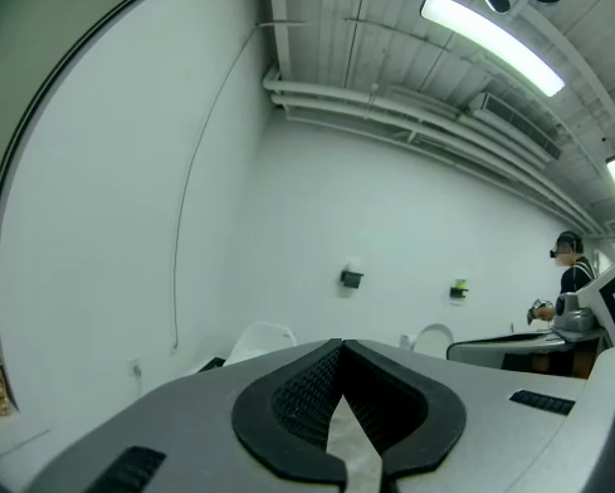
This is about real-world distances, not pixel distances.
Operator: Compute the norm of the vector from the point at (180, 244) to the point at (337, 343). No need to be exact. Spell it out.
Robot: one hundred seventeen centimetres
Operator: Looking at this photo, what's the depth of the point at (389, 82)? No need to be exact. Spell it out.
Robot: one hundred thirty-one centimetres
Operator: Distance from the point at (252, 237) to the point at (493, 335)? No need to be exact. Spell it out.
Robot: two hundred eighty-four centimetres
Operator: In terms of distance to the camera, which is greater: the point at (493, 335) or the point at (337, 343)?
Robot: the point at (493, 335)
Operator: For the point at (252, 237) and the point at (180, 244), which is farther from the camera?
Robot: the point at (252, 237)
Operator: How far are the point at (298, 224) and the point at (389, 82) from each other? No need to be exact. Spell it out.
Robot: one hundred fifty-seven centimetres
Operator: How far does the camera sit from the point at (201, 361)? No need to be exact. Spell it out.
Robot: one hundred thirty-six centimetres
